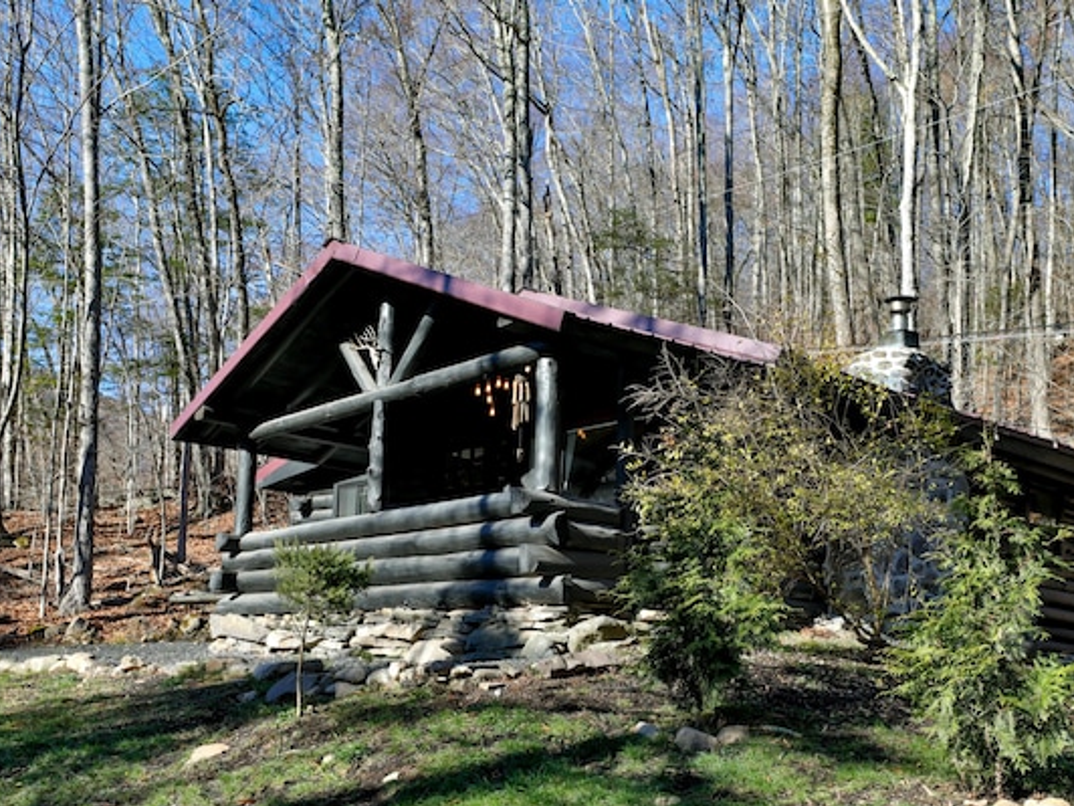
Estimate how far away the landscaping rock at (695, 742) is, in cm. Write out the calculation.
Edge pixels: (673, 736), (717, 746)
Physical span ≈ 24.9 cm
Span in pixels = sqrt((717 - 673)^2 + (746 - 736)^2) = 45 px
Focal length ≈ 970 px
Distance = focal length * physical span / span in pixels = 970 * 24.9 / 45 = 536.7 cm
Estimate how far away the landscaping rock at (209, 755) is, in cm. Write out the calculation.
Edge pixels: (185, 762), (229, 748)
Physical span ≈ 30.9 cm
Span in pixels = sqrt((229 - 185)^2 + (762 - 748)^2) = 46 px
Distance = focal length * physical span / span in pixels = 970 * 30.9 / 46 = 651.6 cm
